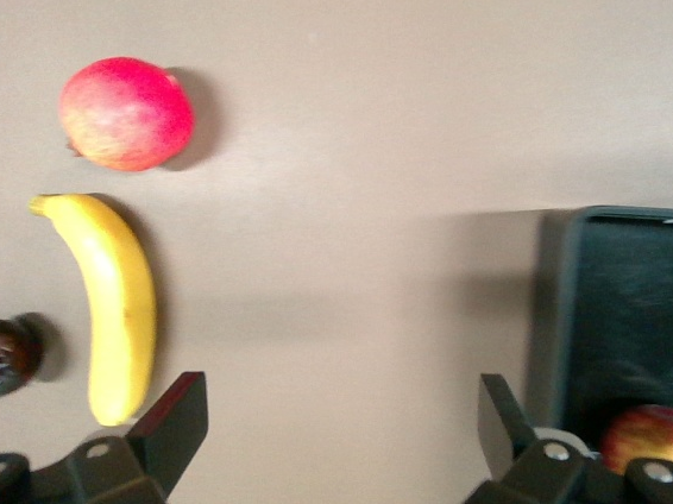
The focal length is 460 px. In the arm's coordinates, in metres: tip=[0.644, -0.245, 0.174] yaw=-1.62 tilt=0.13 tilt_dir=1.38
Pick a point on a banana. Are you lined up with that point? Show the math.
Banana: pixel (115, 302)
Spot straight below the gripper: (388, 290)
Gap right in the image ≈ -0.198 m
Gap up in the image ≈ -0.005 m
Image right, in the arm's axes = (cos(yaw), sin(yaw)) = (cos(-1.62), sin(-1.62)) = (-0.049, -0.999)
Image up, in the arm's axes = (-sin(yaw), cos(yaw)) = (0.999, -0.049)
Move = gap right × image right + gap up × image up = -0.198 × (-0.049, -0.999) + (-0.005) × (0.999, -0.049) = (0.005, 0.198) m
Goal = tip + move = (0.644, -0.245) + (0.005, 0.198) = (0.649, -0.047) m
Distance to move = √(0.005² + 0.198²) = 0.198 m
Lined up (within 0.02 m)? 0.198 ≥ 0.02, so no
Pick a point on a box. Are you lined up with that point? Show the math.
Box: pixel (653, 290)
Spot straight below the gripper: (388, 290)
Gap right in the image ≈ 0.184 m
Gap up in the image ≈ 0.002 m
Image right, in the arm's axes = (cos(yaw), sin(yaw)) = (cos(-1.62), sin(-1.62)) = (-0.049, -0.999)
Image up, in the arm's axes = (-sin(yaw), cos(yaw)) = (0.999, -0.049)
Move = gap right × image right + gap up × image up = 0.184 × (-0.049, -0.999) + 0.002 × (0.999, -0.049) = (-0.007, -0.184) m
Goal = tip + move = (0.644, -0.245) + (-0.007, -0.184) = (0.637, -0.429) m
Distance to move = √((-0.007)² + (-0.184)²) = 0.184 m
Lined up (within 0.02 m)? 0.184 ≥ 0.02, so no
